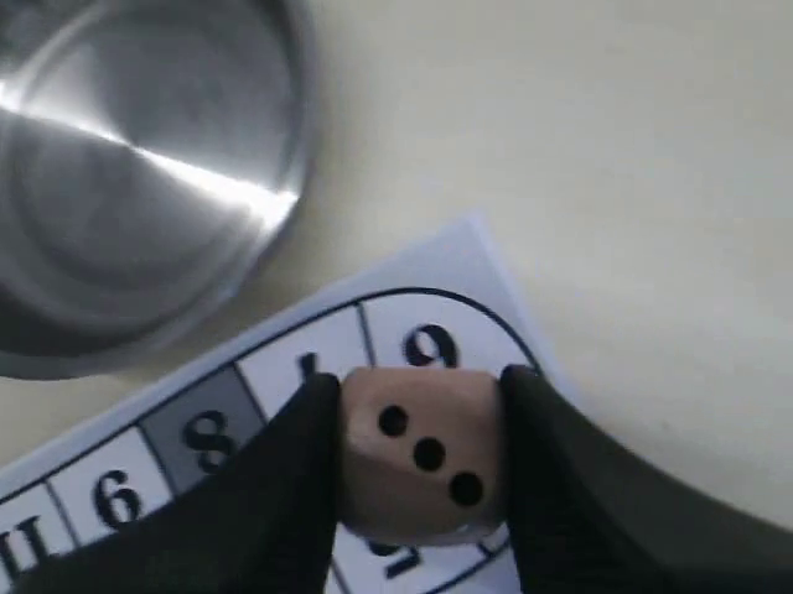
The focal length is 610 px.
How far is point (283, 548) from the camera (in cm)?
7.2
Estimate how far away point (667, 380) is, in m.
0.222
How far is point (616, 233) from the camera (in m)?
0.227
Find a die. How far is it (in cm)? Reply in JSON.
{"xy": [423, 427], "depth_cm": 10.5}
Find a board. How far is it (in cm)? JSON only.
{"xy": [439, 303], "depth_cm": 23.5}
